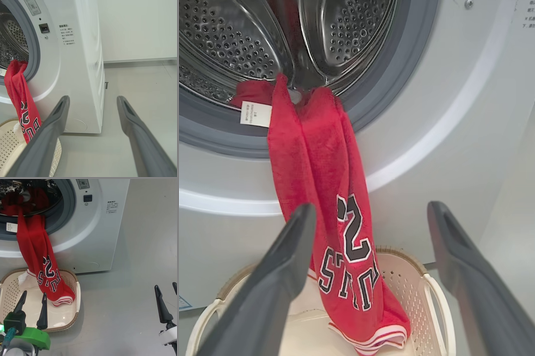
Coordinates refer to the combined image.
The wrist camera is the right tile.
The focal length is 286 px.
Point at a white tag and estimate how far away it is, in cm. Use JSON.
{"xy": [255, 114], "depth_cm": 30.2}
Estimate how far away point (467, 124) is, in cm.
32.0
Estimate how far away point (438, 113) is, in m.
0.32
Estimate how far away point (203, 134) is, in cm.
29.1
